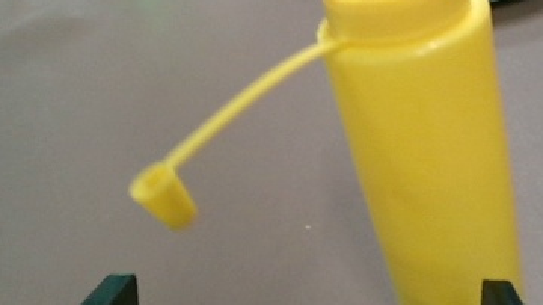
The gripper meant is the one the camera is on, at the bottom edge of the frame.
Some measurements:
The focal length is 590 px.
The bottle at pixel [404, 35] on the left side of the tool? Return a boolean.
False
